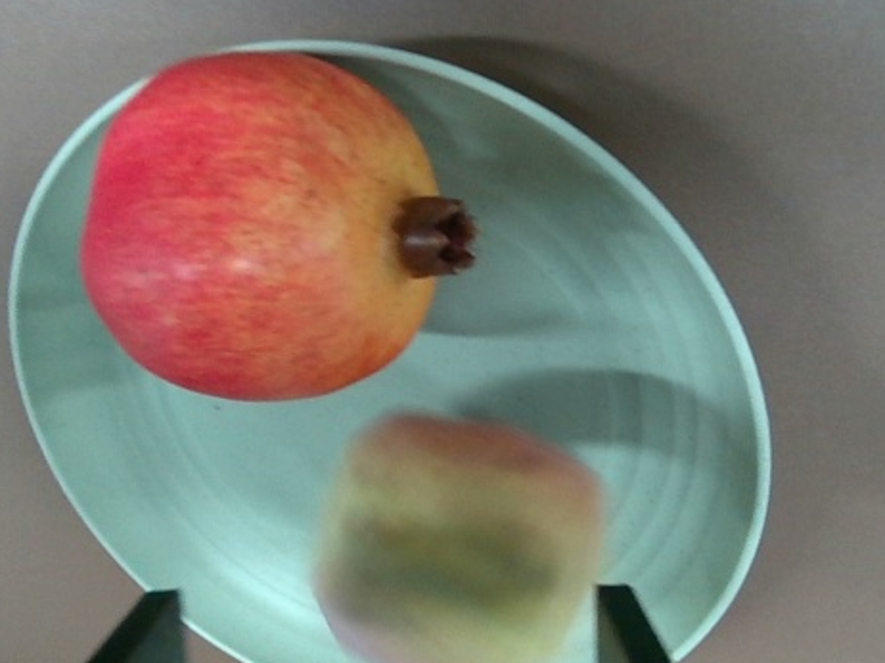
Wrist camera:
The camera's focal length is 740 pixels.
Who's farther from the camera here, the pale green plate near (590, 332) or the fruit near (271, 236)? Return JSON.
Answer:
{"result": "pale green plate"}
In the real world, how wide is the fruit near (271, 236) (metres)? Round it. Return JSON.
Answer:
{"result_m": 0.08}
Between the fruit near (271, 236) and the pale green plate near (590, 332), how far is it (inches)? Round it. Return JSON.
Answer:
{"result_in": 4}
